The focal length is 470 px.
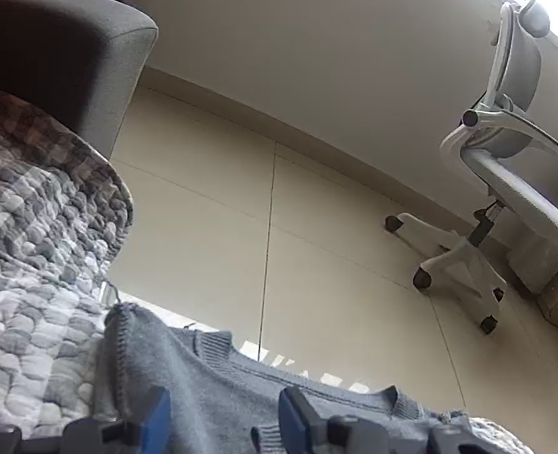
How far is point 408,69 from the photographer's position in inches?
74.56

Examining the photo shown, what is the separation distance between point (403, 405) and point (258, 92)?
5.798 ft

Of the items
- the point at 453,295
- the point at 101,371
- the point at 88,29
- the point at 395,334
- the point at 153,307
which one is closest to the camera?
the point at 101,371

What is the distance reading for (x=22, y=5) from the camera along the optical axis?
1.253 feet

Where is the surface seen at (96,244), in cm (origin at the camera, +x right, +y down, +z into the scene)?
(-18.2, 1.5, 44.5)

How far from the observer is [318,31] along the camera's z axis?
1.830 m

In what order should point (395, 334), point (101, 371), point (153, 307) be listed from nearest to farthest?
point (101, 371), point (153, 307), point (395, 334)

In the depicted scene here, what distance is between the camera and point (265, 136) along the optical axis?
2.031m

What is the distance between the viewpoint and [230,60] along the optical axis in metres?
1.891

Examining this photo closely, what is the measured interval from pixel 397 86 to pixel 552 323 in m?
1.323

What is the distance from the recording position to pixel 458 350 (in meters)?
1.337

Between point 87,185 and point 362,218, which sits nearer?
point 87,185

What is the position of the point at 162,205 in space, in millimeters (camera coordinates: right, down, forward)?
(-309, -61, 1228)

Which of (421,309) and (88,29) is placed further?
(421,309)

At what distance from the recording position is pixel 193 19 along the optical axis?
1.800m

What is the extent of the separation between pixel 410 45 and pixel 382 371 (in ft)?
4.563

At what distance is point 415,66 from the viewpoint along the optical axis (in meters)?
1.885

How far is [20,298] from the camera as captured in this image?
0.264 metres

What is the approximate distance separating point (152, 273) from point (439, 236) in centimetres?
118.5

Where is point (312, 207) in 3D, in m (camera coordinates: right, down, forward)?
(0.118, -0.068, 1.646)

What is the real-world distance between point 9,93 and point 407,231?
162.3 centimetres

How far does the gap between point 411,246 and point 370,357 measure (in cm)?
79.4

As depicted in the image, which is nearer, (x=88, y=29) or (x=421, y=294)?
(x=88, y=29)
